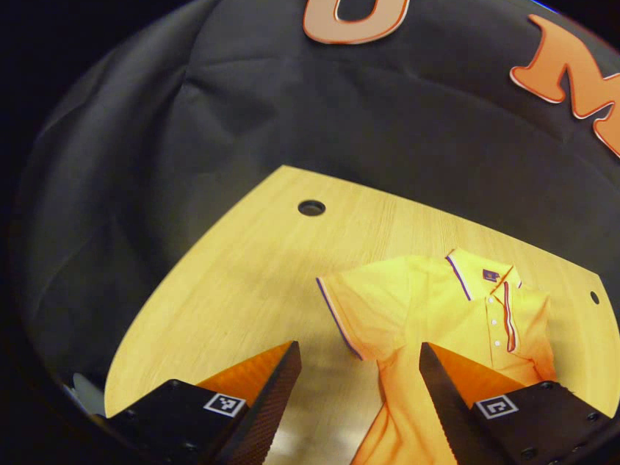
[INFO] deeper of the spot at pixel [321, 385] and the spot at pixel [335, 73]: The spot at pixel [335, 73]
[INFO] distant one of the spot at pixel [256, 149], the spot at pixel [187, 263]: The spot at pixel [256, 149]
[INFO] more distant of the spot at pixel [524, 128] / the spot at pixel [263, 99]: The spot at pixel [263, 99]
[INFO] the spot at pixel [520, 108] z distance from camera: 25.2 cm
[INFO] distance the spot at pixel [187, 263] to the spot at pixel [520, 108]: 67.9 cm
